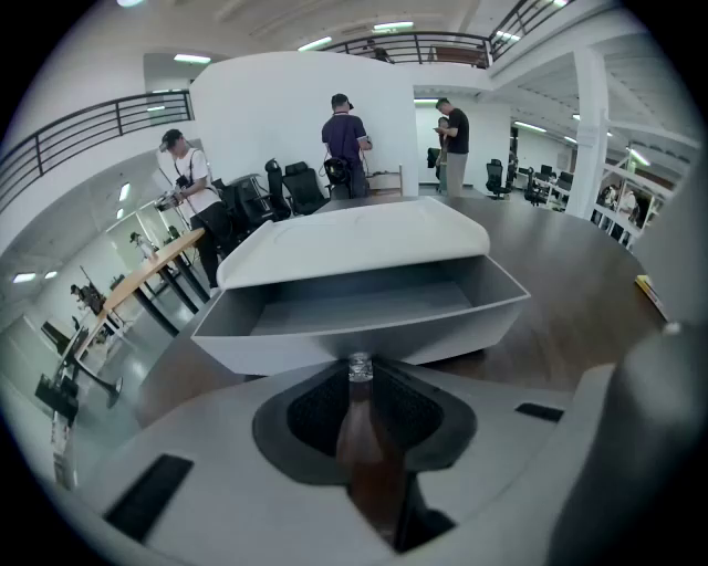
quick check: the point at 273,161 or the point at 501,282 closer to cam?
point at 501,282

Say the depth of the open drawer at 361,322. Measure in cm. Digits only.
17

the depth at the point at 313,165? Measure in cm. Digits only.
222

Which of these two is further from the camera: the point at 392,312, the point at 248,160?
point at 248,160

